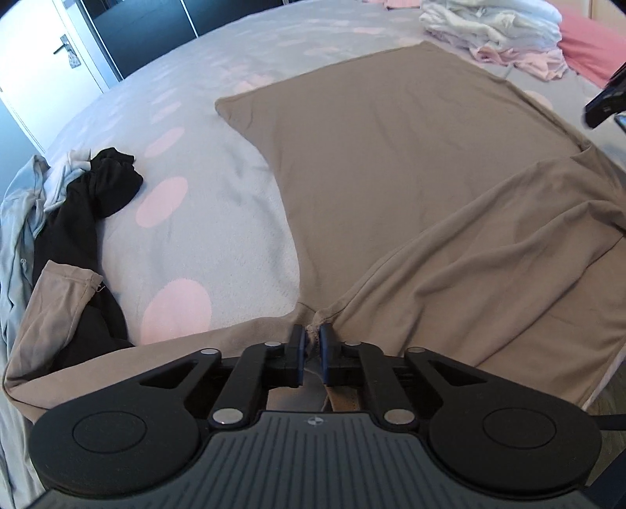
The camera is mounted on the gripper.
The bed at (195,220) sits 26.0 cm from the camera.
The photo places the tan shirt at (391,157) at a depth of 24.9 cm.
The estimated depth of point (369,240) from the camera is 20.7 cm.
